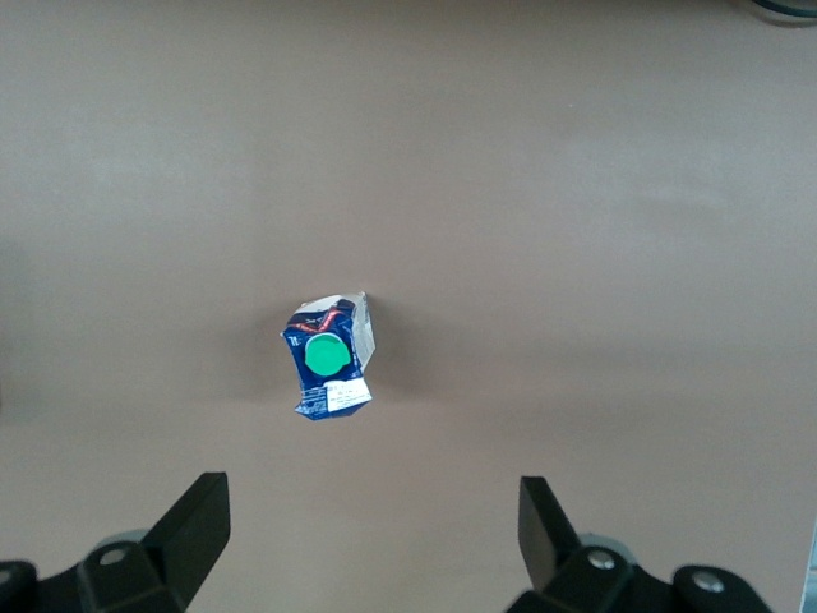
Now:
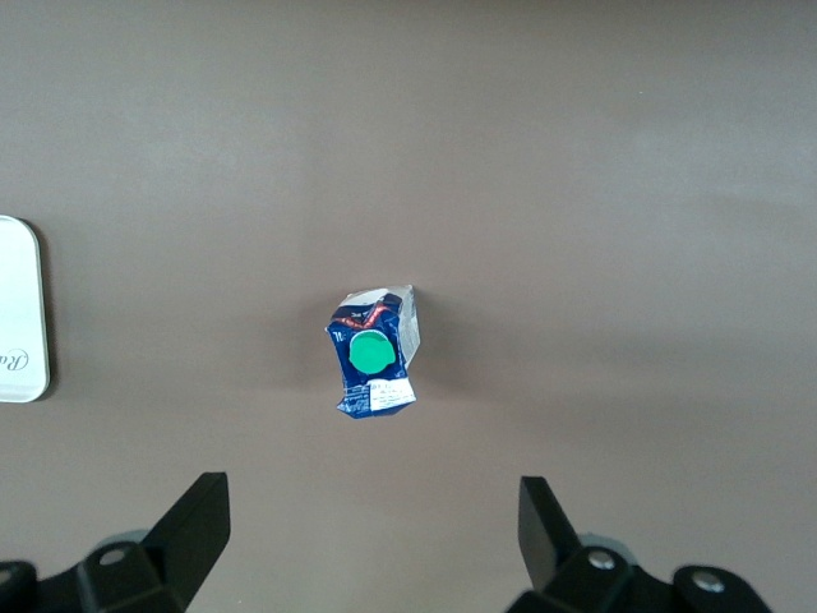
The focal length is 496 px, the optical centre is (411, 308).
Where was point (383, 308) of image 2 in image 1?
[337, 312]
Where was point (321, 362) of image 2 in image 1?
[277, 371]
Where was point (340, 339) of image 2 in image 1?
[295, 343]
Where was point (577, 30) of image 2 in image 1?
[509, 47]
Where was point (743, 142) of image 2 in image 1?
[663, 149]
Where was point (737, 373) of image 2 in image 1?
[670, 361]
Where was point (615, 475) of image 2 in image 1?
[566, 464]
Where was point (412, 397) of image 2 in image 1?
[369, 396]
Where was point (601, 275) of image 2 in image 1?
[543, 275]
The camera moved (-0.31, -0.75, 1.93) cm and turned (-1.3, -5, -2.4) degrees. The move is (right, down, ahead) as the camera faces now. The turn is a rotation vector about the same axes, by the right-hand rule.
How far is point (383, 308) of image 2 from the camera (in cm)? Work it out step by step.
In image 1: (337, 312)
Lens distortion: small
With the camera's turn undone = (337, 312) rotated by (1.3, 5, 2.4) degrees = (381, 299)
Parallax in y = 299 - 308 = -9 px, too small to triangulate
Depth ≈ 40.7 cm
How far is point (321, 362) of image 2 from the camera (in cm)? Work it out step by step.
In image 1: (277, 371)
Lens distortion: small
With the camera's turn undone = (277, 371) rotated by (1.3, 5, 2.4) degrees = (321, 354)
Parallax in y = 354 - 362 = -8 px, too small to triangulate
Depth ≈ 58.1 cm
